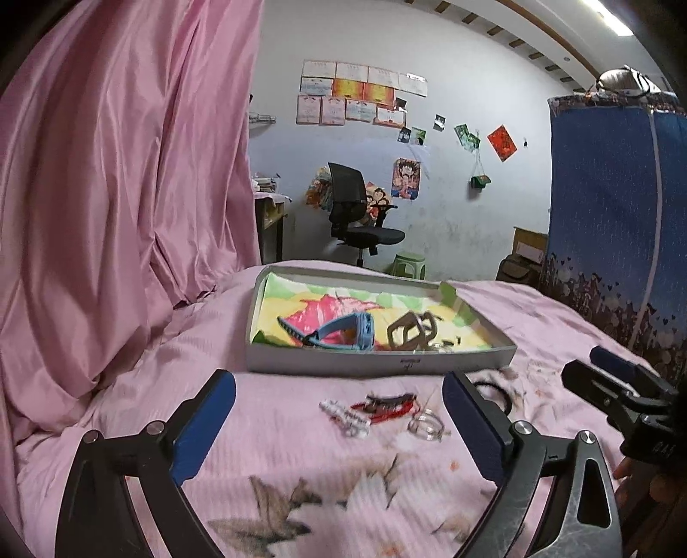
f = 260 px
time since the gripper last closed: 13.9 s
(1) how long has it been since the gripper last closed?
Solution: it's been 13.9 s since the gripper last closed.
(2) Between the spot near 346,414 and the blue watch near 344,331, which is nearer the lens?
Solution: spot near 346,414
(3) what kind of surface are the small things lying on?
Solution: a pink floral bed cover
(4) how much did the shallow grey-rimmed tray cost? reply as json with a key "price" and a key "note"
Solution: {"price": null, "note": "can't tell the price from a photo"}
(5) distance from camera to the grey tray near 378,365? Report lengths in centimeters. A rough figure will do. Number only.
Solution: 25
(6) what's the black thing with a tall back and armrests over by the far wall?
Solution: an office chair
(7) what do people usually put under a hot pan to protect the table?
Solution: a trivet or heat mat
